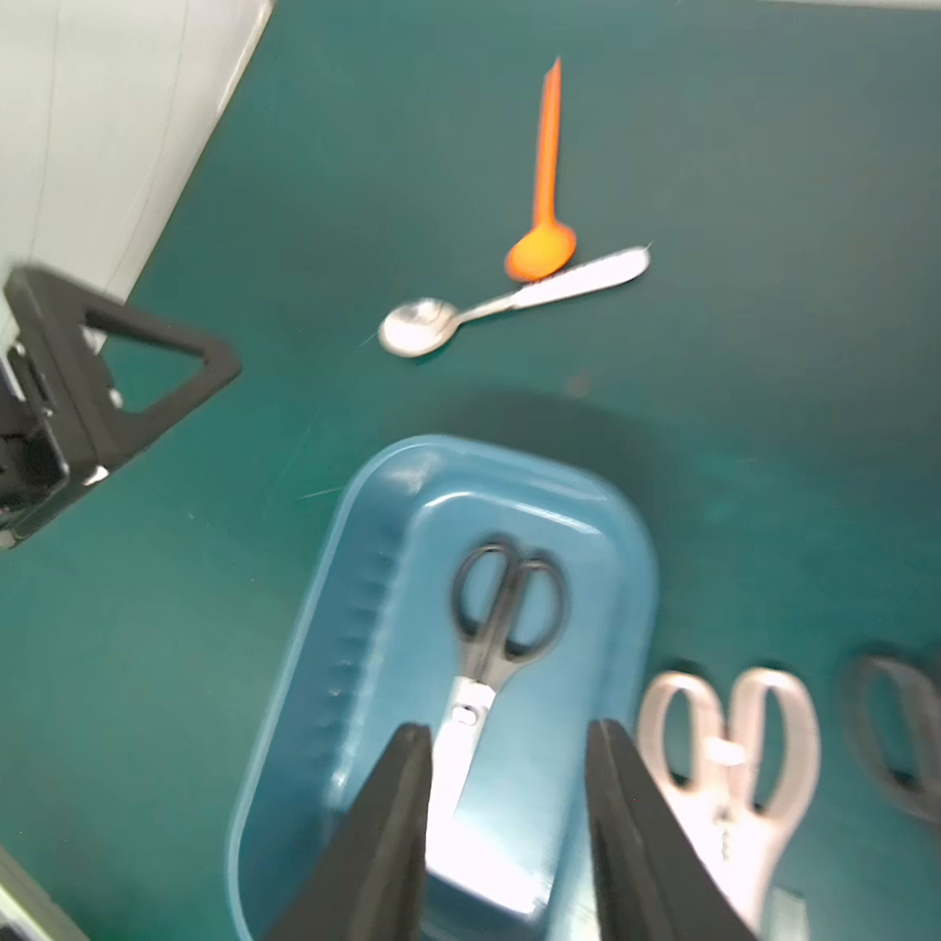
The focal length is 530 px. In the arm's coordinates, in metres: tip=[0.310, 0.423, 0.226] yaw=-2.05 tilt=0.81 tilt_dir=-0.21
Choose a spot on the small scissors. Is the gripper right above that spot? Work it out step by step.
Small scissors: pixel (738, 837)
Going straight down, the gripper lands at: (586, 690)
Gap right in the picture: about 0.069 m
Gap up in the picture: about -0.061 m
Picture right, in the arm's axes = (cos(yaw), sin(yaw)) = (cos(-2.05), sin(-2.05)) = (-0.461, -0.887)
Picture up, in the arm's axes = (-sin(yaw), cos(yaw)) = (0.887, -0.461)
Move = gap right * picture right + gap up * picture up = 0.069 * (-0.461, -0.887) + (-0.061) * (0.887, -0.461) = (-0.086, -0.033) m
Goal = tip + move = (0.310, 0.423) + (-0.086, -0.033) = (0.224, 0.390) m
Distance to move = sqrt((-0.086)^2 + (-0.033)^2) = 0.092 m
Lined up (within 0.02 m)? 0.092 >= 0.02, so no
